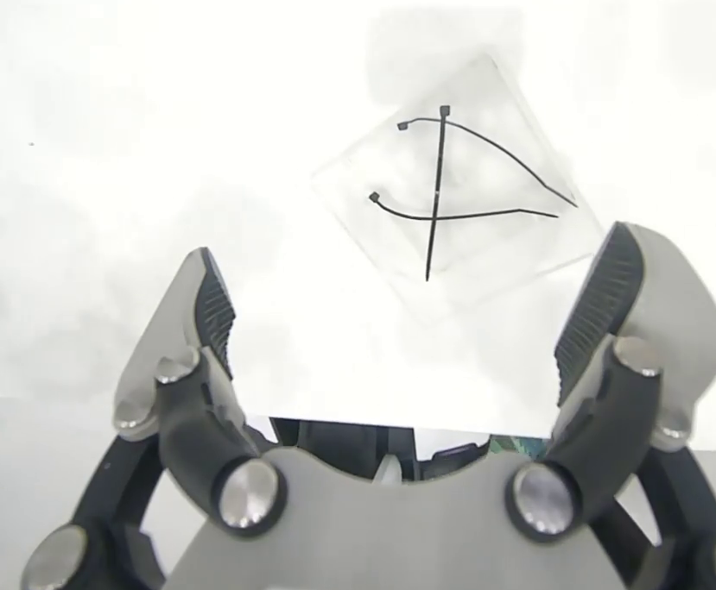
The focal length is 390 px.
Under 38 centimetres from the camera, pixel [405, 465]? no
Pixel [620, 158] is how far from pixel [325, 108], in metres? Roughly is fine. 0.14 metres
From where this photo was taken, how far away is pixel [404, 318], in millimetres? 247 millimetres
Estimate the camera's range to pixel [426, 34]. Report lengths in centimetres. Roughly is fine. 15 centimetres
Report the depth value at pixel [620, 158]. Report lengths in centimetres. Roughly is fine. 16 centimetres
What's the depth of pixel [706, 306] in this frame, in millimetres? 74 millimetres
